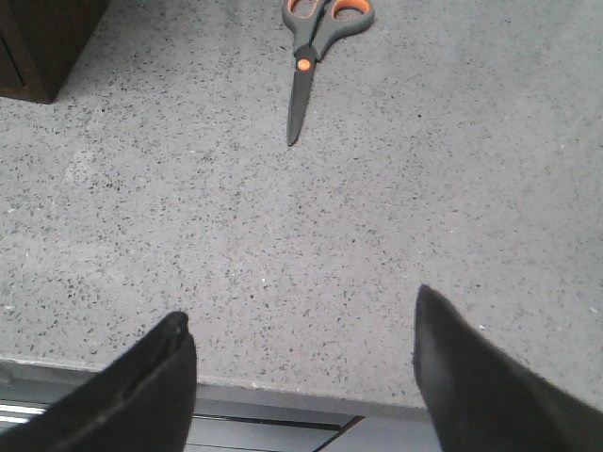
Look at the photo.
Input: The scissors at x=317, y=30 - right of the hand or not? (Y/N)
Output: Y
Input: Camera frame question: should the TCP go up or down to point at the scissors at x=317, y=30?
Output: up
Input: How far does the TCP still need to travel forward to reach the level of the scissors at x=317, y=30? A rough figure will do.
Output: 33 centimetres
